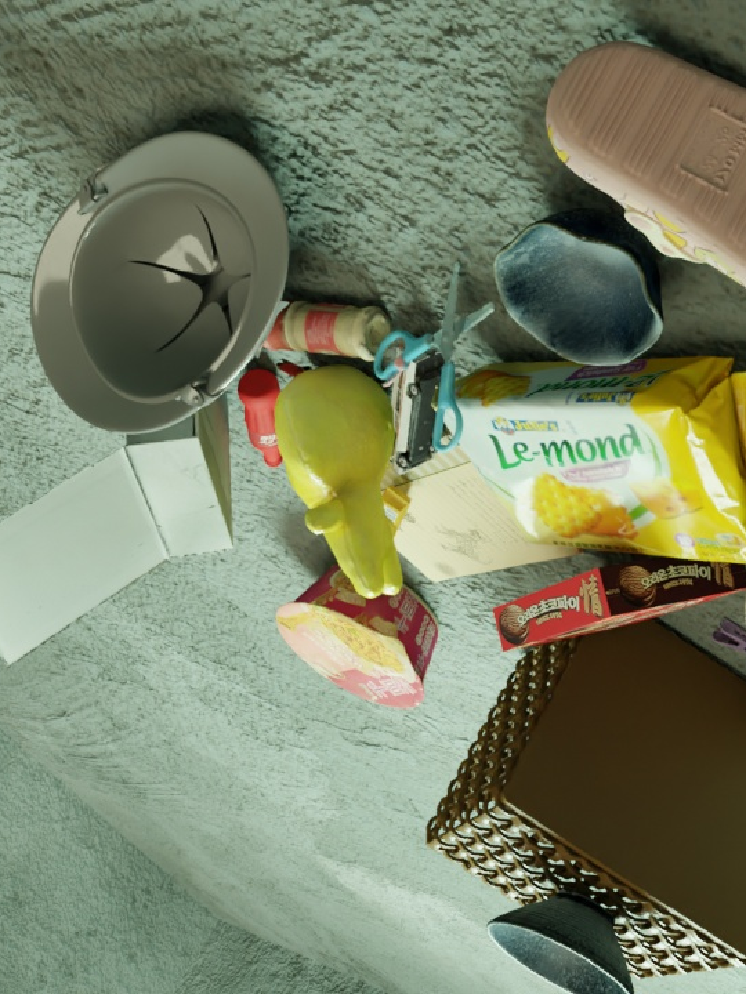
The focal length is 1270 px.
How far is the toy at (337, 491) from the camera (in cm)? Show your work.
Endpoints: (333, 364), (367, 599)
Physical size ≈ 18.9 cm
Size in pixels = √((367 - 333)² + (599 - 364)²) = 237 px
Distance = focal length × physical size / size in pixels = 1270 × 18.9 / 237 = 101.3 cm
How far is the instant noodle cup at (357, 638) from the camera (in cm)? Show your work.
Endpoints: (276, 612), (432, 653)
Physical size ≈ 17.0 cm
Size in pixels = √((432 - 276)² + (653 - 612)²) = 161 px
Distance = focal length × physical size / size in pixels = 1270 × 17.0 / 161 = 134.1 cm
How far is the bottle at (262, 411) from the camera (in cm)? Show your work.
Endpoints: (265, 367), (267, 465)
Physical size ≈ 8.8 cm
Size in pixels = √((267 - 265)² + (465 - 367)²) = 98 px
Distance = focal length × physical size / size in pixels = 1270 × 8.8 / 98 = 114.0 cm
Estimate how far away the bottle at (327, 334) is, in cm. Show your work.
Endpoints: (274, 320), (388, 334)
Physical size ≈ 8.8 cm
Size in pixels = √((388 - 274)² + (334 - 320)²) = 115 px
Distance = focal length × physical size / size in pixels = 1270 × 8.8 / 115 = 97.2 cm
